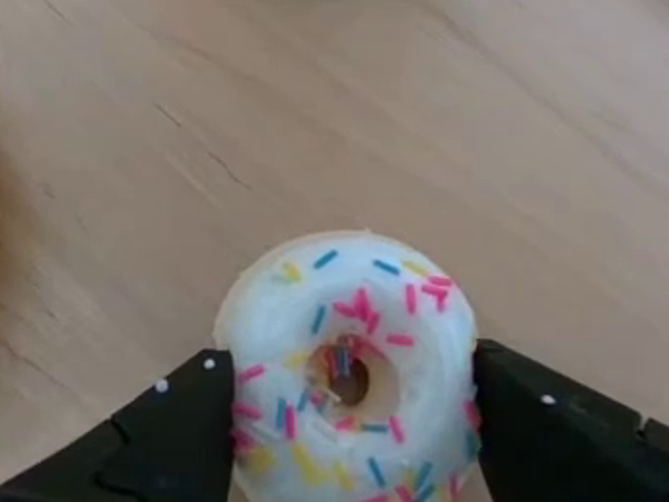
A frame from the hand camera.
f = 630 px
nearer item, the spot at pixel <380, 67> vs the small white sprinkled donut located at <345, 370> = small white sprinkled donut located at <345, 370>
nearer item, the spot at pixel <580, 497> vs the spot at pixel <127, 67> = spot at pixel <580, 497>
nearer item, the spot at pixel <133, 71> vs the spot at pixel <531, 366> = spot at pixel <531, 366>
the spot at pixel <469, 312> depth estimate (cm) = 10
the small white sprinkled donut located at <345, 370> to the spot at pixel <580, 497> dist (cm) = 4
